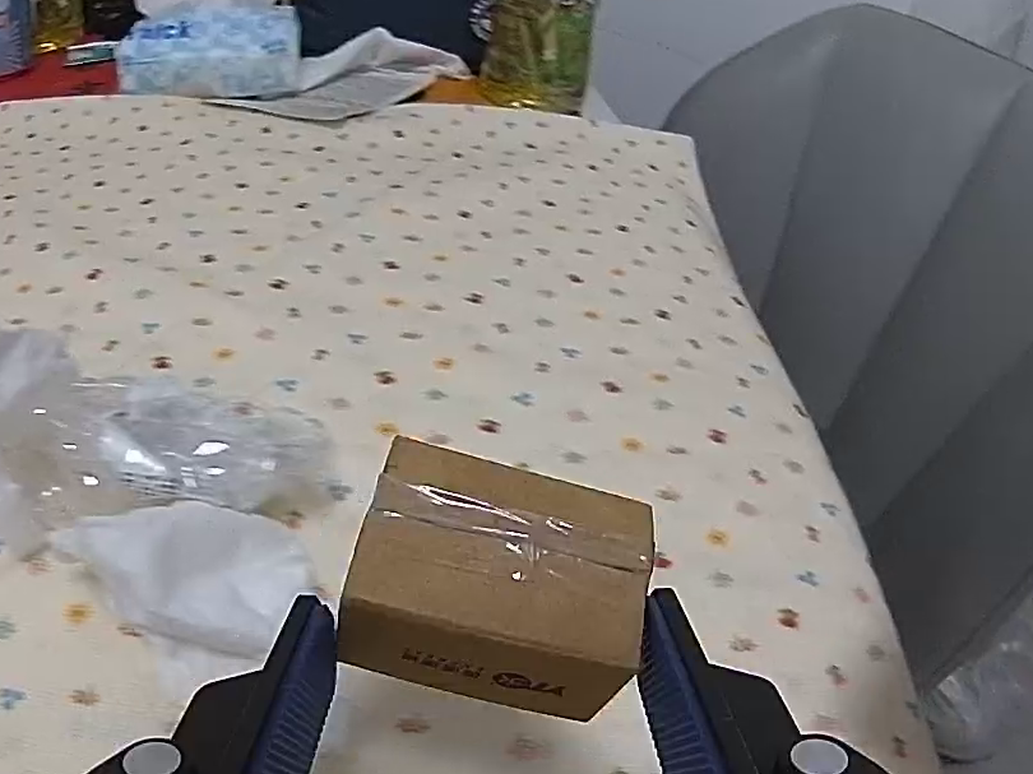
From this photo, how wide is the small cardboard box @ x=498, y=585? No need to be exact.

about 4cm

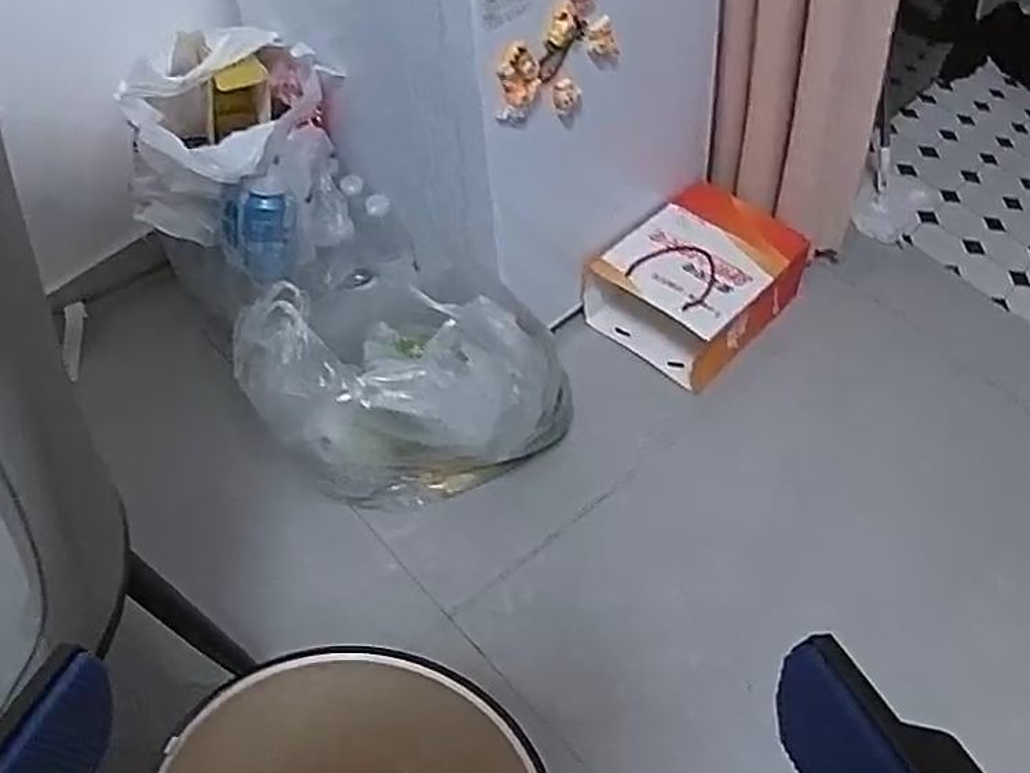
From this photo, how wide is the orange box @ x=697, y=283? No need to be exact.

about 23cm

